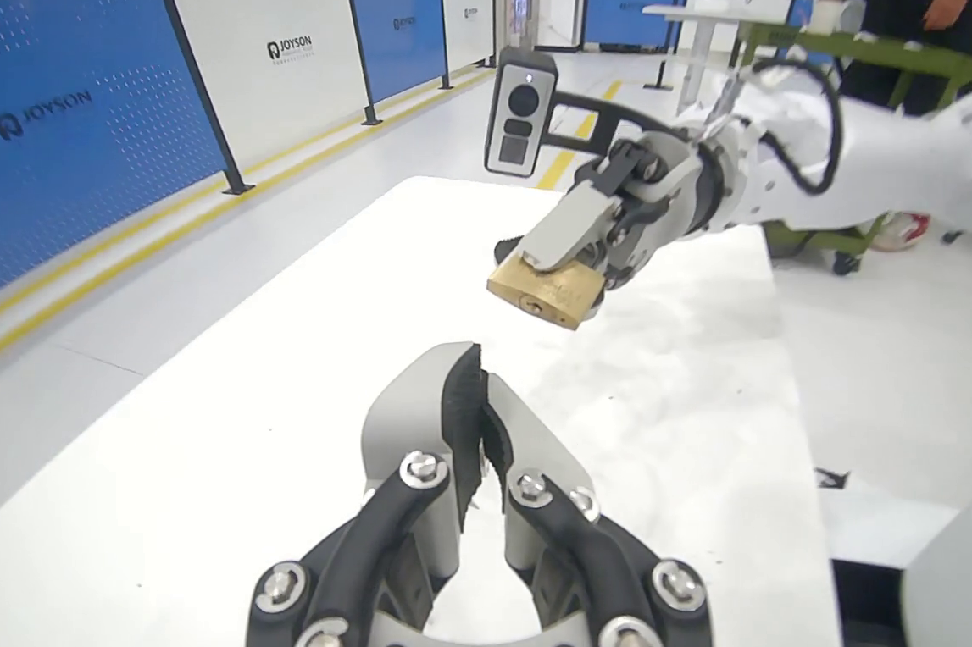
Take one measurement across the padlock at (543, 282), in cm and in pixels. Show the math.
Actual size ≈ 4.6 cm
Edges: (500, 264), (595, 305)
Size in the image = √((595 − 500)² + (305 − 264)²) = 103 px
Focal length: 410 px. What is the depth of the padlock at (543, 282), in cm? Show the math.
Depth = focal length × actual size ÷ size in the image = 410 × 4.6 ÷ 103 = 18.3 cm
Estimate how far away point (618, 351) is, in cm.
40.2
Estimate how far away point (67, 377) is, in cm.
130.3
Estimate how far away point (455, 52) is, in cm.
398.8
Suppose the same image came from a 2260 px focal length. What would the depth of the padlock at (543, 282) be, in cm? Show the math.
Depth = focal length × actual size ÷ size in the image = 2260 × 4.6 ÷ 103 = 100.9 cm
